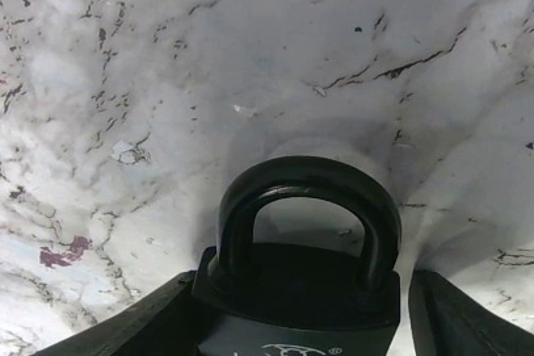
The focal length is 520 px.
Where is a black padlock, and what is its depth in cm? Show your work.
Position in the image: (305, 318)
Opposite edges: (194, 282), (399, 285)
Apparent span = sqrt((399 - 194)^2 + (285 - 282)^2) = 205 px
True span: about 5.2 cm
Distance = focal length * true span / apparent span = 520 * 5.2 / 205 = 13.2 cm
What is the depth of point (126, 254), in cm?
15.0
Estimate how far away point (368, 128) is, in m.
0.11
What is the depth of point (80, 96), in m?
0.10
